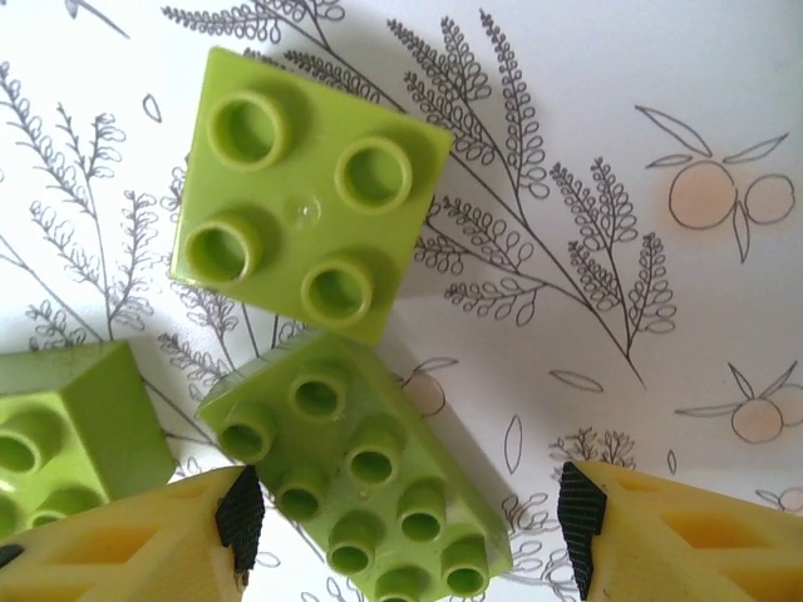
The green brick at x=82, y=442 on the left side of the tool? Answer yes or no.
Yes
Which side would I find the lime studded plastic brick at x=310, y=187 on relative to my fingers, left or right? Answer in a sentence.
In this image, the lime studded plastic brick at x=310, y=187 sits on the gripper's left.
